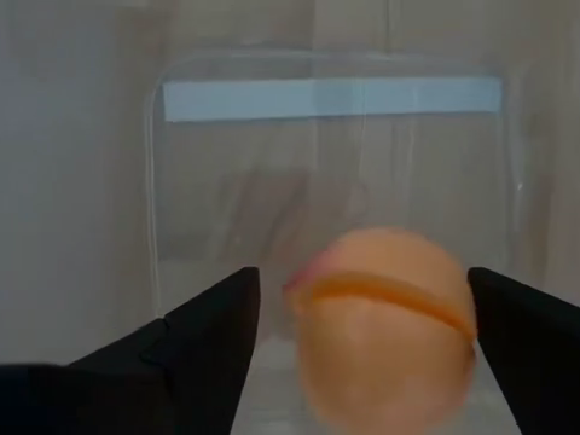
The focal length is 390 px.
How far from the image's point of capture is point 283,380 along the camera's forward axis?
0.461 ft

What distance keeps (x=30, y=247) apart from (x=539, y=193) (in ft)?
0.611

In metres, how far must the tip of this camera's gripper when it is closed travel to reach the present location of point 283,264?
0.041

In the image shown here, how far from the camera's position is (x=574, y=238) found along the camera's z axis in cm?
15.0

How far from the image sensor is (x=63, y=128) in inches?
5.32

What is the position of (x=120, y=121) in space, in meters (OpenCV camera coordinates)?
(-0.056, -0.032, 0.136)

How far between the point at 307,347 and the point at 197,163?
0.237 ft

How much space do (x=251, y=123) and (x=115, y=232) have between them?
0.059 meters

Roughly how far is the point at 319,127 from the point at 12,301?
4.58 inches

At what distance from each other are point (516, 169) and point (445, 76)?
47mm

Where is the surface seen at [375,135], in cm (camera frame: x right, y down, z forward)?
(3.2, -3.0, 14.2)

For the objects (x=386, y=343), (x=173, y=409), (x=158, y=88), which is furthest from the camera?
(x=158, y=88)

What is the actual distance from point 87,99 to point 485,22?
14.7 centimetres

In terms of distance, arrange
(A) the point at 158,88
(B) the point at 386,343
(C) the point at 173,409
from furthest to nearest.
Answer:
(A) the point at 158,88 > (B) the point at 386,343 > (C) the point at 173,409

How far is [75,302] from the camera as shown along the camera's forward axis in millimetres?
137

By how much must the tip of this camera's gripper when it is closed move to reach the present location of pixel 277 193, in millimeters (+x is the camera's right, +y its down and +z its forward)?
(-26, -29, 33)

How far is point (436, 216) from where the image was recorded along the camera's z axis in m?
0.146

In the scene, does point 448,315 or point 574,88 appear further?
point 574,88

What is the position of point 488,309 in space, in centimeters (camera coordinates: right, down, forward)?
(4.8, 2.3, 9.0)

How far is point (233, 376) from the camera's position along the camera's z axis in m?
0.087

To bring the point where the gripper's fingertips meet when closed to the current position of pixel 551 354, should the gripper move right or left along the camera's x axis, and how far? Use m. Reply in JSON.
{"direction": "right", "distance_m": 0.028}

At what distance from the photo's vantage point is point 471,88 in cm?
14.5

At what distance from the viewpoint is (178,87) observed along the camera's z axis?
0.450ft

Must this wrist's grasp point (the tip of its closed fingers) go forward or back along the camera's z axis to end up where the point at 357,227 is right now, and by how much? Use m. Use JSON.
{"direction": "forward", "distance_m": 0.035}

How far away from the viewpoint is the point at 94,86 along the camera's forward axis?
0.135m

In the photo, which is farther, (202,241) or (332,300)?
(202,241)

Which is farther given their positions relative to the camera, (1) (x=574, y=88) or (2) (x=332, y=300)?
(1) (x=574, y=88)
